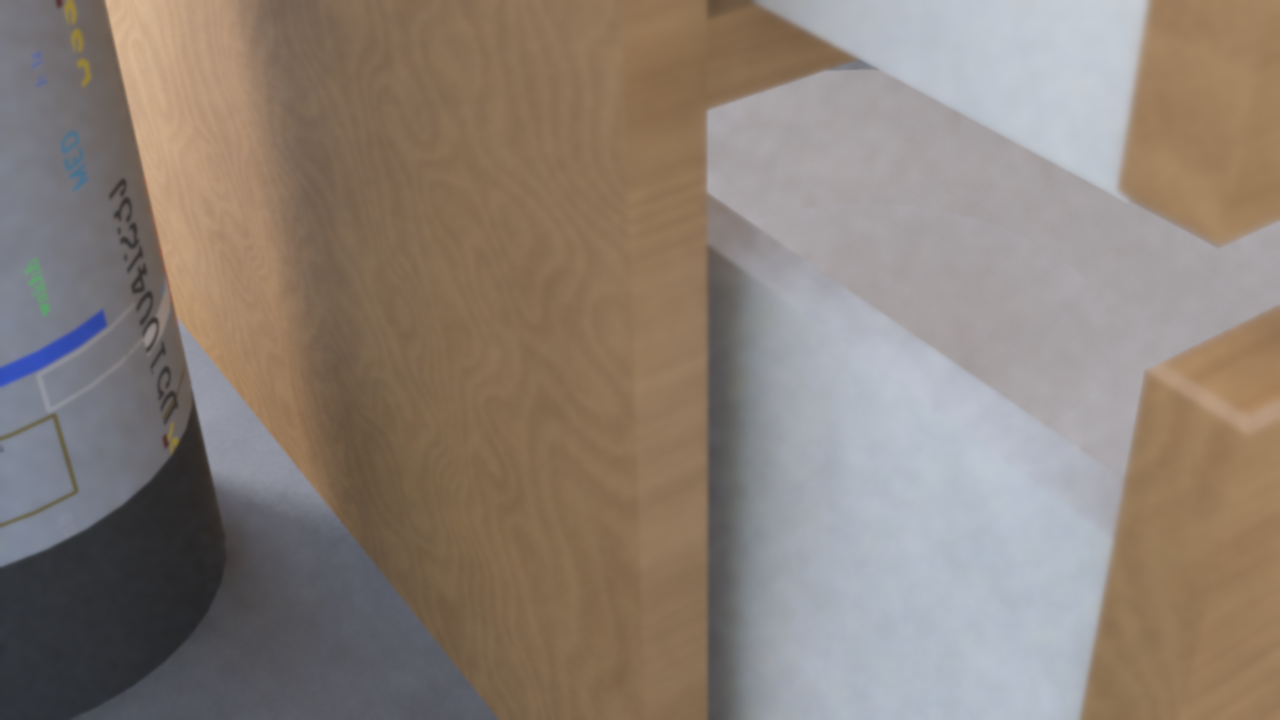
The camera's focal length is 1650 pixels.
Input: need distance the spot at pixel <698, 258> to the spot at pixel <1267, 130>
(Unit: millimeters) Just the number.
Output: 81
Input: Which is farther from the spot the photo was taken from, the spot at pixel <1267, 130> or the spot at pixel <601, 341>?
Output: spot at pixel <601, 341>
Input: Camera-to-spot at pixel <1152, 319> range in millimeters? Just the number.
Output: 368
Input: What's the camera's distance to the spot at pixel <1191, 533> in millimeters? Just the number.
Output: 157
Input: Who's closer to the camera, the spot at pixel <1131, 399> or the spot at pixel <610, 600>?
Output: spot at pixel <610, 600>
